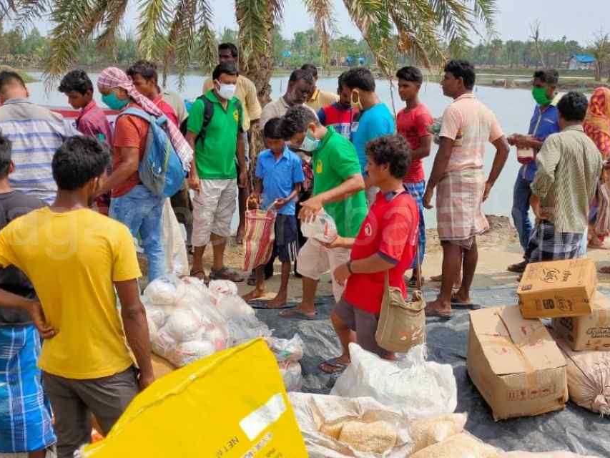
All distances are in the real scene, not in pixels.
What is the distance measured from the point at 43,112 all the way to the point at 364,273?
221cm

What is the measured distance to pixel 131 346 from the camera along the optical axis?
2.50 m

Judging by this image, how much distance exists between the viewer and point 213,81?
548 cm

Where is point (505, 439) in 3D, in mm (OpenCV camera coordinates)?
(1035, 1085, 3456)

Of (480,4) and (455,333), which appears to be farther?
(480,4)

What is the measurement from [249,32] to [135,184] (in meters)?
2.39

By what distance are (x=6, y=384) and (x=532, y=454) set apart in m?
2.22

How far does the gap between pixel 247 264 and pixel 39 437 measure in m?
2.43

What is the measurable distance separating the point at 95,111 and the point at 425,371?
3065 millimetres

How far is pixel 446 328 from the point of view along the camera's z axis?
4.73 m

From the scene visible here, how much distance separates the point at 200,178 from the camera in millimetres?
5601

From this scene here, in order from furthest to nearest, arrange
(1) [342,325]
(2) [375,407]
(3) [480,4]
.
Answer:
(3) [480,4] > (1) [342,325] > (2) [375,407]

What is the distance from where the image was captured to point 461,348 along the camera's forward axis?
4454 millimetres

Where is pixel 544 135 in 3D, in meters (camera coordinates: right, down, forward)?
(2.17, -0.85, 6.08)

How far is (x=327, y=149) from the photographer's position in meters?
4.15

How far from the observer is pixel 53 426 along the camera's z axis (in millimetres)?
2683

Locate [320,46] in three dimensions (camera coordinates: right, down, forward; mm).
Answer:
(177, -2056, 7540)

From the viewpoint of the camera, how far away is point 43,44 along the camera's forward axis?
951 cm

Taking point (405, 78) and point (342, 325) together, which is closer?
point (342, 325)

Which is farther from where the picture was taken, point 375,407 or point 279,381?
point 375,407

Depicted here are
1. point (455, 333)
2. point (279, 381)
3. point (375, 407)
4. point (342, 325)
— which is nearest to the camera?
point (279, 381)

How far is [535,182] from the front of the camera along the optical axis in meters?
4.60

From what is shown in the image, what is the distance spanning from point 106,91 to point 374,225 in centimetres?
216
